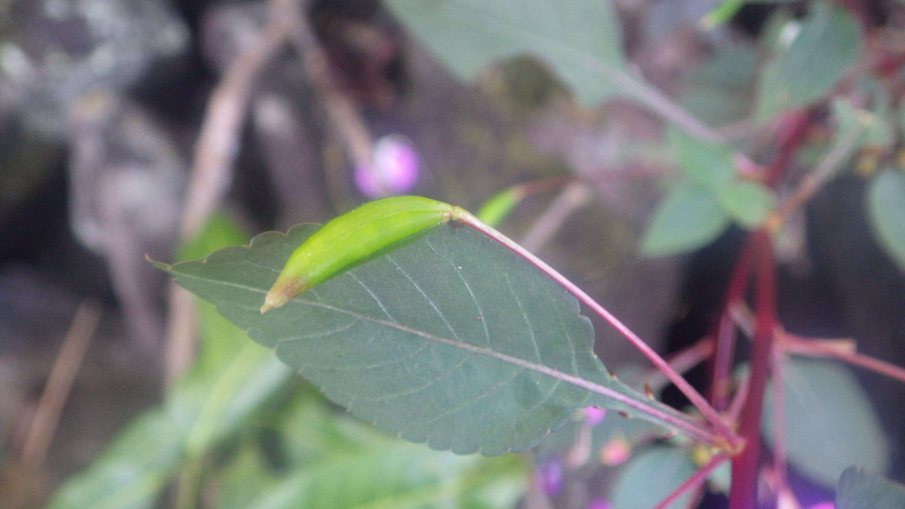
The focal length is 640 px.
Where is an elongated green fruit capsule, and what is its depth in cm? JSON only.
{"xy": [355, 242], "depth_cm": 5.1}
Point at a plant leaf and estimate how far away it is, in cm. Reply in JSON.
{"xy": [426, 337], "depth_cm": 6.1}
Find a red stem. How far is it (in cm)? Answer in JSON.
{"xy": [614, 321], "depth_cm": 6.2}
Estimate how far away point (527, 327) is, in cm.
6.3
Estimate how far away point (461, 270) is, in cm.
5.9
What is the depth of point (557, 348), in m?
0.065
